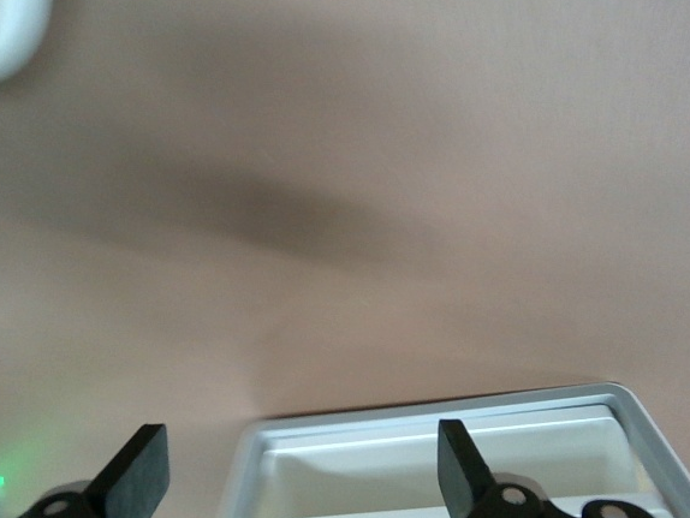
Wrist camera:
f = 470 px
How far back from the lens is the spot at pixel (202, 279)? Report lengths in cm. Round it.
Around 31 centimetres.
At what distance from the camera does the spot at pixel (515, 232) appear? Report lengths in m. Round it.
Around 0.28 metres.
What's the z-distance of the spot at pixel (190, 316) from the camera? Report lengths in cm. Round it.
Around 33 centimetres.
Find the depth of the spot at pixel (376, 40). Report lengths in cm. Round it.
Around 23 centimetres.
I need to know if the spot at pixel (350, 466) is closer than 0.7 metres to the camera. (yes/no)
Yes.
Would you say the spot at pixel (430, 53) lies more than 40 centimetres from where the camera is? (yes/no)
No.
